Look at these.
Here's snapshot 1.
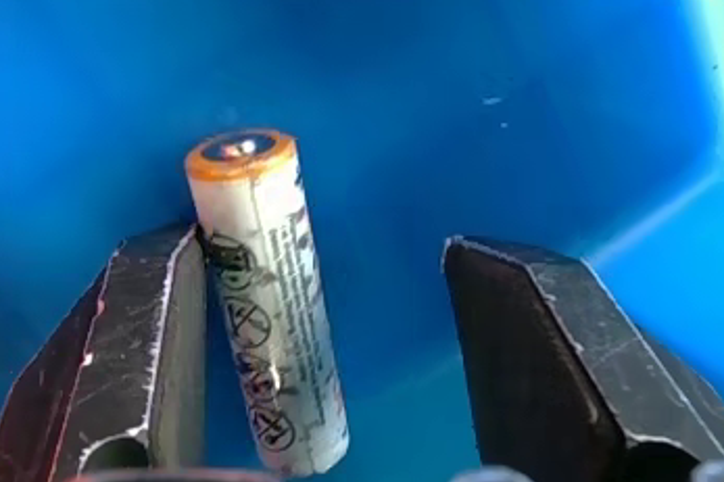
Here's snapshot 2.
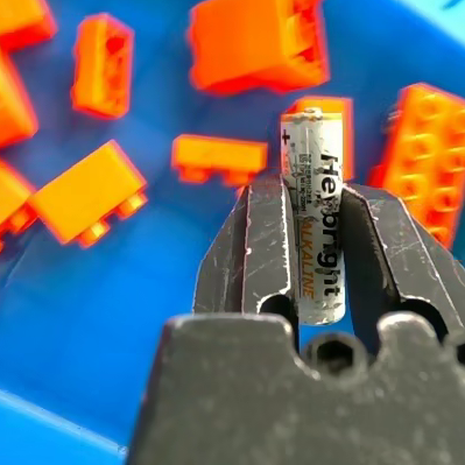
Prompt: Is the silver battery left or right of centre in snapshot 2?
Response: right

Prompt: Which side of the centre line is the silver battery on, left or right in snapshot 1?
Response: left

